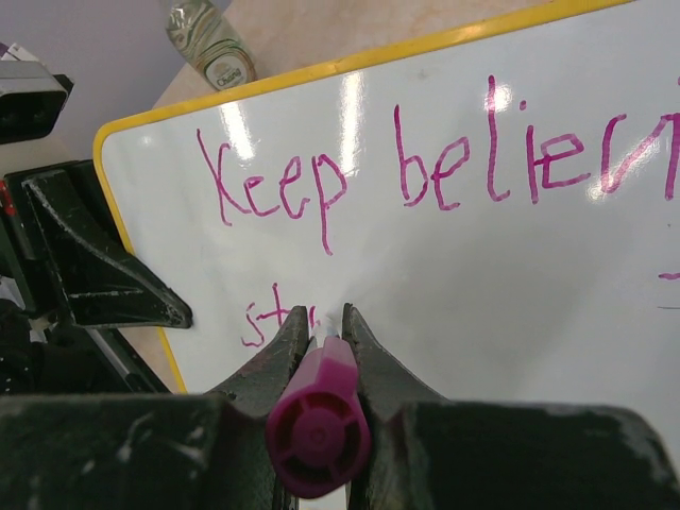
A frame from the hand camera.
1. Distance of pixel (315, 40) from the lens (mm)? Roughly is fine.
Close to 532 millimeters.
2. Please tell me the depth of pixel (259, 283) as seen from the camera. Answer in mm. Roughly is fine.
I'd estimate 229 millimeters.
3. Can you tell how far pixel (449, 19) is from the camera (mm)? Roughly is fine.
That's 444 millimeters.
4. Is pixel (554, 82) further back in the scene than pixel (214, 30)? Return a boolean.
False
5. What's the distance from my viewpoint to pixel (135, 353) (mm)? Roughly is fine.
Depth: 458 millimeters.
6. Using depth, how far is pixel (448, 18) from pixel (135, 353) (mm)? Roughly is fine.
The distance is about 501 millimeters.
